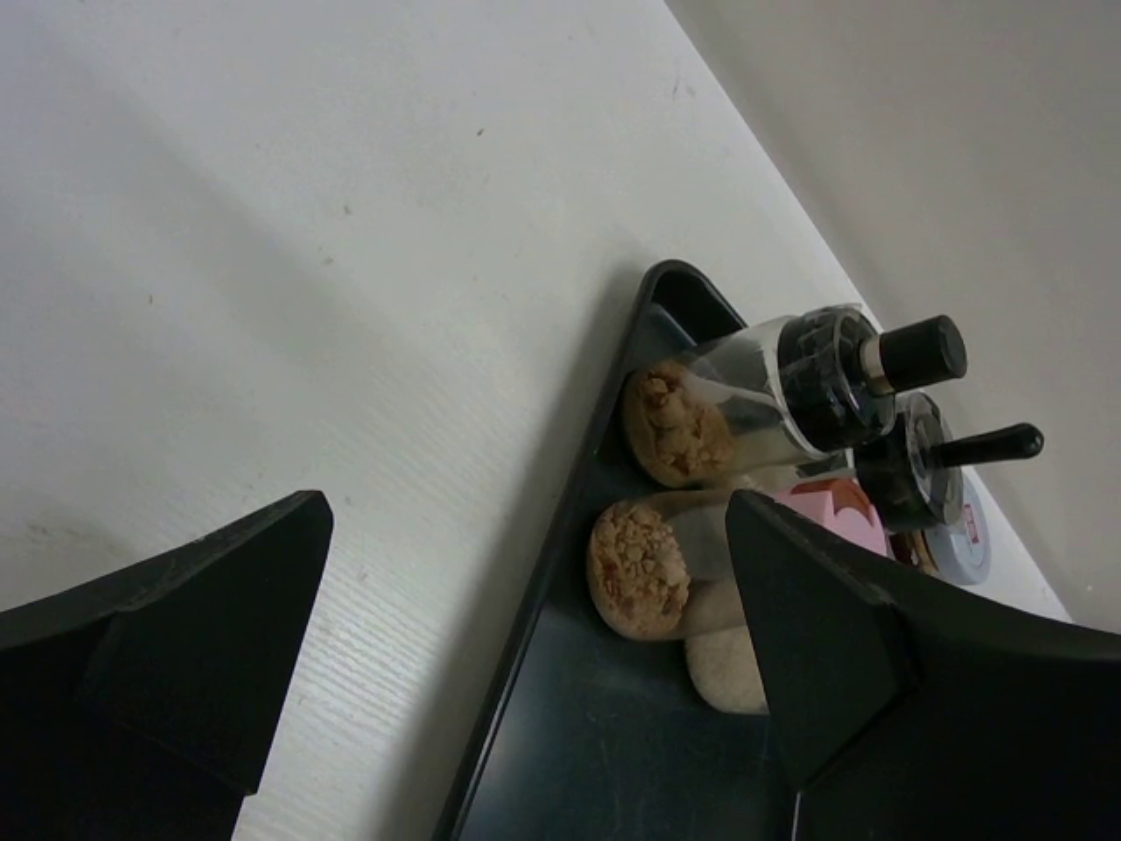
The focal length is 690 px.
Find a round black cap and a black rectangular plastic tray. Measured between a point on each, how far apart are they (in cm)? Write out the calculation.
Round black cap: pixel (920, 354), depth: about 24.8 cm
Black rectangular plastic tray: pixel (598, 743), depth: about 27.6 cm
Difference in the image plane: about 19.3 cm
Depth difference = 27.6 - 24.8 = 2.8 cm
Distance = sqrt(difference in the image plane^2 + depth difference^2) = sqrt(19.3^2 + 2.8^2) = 19.5 cm
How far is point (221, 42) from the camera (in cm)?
23.7
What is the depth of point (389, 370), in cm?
25.2
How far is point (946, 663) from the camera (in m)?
0.066
